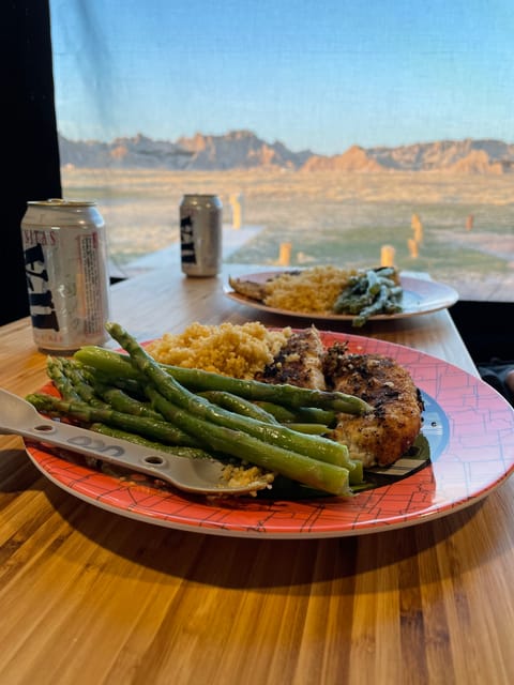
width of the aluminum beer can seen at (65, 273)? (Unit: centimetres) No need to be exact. About 6 cm, judging by the image.
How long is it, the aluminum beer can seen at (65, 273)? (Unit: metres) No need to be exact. Maybe 0.11 m.
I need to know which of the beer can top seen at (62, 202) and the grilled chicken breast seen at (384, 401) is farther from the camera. I'd go with the beer can top.
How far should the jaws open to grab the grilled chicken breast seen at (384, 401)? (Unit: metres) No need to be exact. Just about 0.07 m.
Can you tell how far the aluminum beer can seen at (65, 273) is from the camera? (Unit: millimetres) Approximately 559 mm.
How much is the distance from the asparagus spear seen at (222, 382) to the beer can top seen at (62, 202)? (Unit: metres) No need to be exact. Somewhere around 0.21 m.
